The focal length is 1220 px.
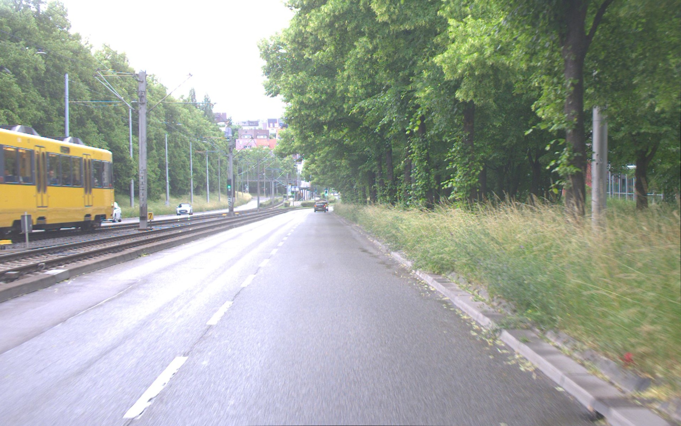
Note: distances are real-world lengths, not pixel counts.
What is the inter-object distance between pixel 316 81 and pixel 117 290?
29.5 metres

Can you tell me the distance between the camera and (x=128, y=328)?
13671mm

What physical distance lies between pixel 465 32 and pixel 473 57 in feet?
1.64

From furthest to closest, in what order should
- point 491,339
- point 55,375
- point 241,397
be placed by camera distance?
point 491,339 → point 55,375 → point 241,397

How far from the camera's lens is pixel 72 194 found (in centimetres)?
4394

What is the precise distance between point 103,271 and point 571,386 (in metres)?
15.3

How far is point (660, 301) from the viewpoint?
8.82m

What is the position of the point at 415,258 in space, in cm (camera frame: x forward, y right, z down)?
(2684, 172, 108)

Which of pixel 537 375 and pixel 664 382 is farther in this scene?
pixel 537 375

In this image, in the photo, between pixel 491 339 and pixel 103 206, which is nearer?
pixel 491 339

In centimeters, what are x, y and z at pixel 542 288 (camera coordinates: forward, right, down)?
(1245, 209, 81)

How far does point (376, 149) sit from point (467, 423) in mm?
61637

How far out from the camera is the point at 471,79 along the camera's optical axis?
27.0 meters

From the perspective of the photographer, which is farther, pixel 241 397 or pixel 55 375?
pixel 55 375

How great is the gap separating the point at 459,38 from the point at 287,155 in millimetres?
51094

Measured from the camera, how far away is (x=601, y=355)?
998cm

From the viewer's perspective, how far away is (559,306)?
474 inches

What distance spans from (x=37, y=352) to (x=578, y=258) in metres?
5.42

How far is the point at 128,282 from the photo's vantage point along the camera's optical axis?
20.3 m

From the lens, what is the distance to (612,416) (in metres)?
8.23

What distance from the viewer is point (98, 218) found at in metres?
50.2

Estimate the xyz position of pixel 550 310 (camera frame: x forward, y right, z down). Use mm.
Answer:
(11883, 2077, 985)

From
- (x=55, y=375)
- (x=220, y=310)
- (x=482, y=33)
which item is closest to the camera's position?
(x=55, y=375)
